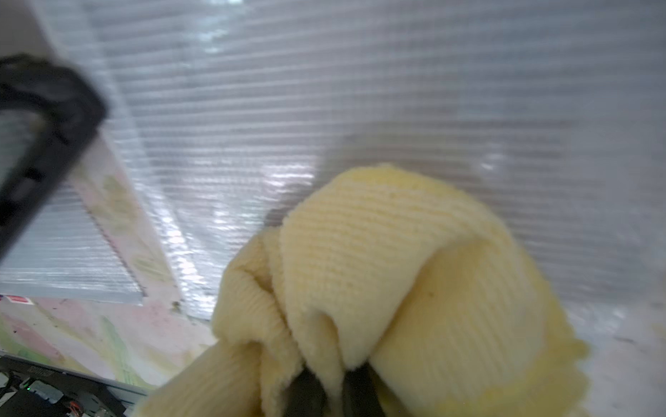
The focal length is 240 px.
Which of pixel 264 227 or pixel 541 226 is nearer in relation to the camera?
pixel 541 226

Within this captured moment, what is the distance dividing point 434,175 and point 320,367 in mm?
60

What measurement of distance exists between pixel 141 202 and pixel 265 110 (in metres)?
0.075

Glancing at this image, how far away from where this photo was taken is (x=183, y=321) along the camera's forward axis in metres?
0.144

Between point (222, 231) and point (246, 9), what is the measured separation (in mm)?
73

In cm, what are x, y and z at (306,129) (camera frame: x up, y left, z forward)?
(2.2, 0.8, 7.2)

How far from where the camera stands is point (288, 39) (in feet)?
0.203

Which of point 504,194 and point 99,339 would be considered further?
point 99,339

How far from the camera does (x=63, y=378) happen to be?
0.261m

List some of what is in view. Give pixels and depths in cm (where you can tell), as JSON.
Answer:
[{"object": "bunched yellow cloth", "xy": [397, 262]}, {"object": "bag", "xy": [360, 87], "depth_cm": 6.4}]

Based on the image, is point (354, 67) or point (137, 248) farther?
point (137, 248)

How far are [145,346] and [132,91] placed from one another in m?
0.181

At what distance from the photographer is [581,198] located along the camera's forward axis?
6.5cm

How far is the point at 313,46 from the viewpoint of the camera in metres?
0.062

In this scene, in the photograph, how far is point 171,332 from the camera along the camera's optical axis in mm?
155

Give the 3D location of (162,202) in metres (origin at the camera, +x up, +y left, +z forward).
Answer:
(0.003, 0.072, 0.099)

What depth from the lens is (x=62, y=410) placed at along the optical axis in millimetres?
273

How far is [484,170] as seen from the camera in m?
0.067
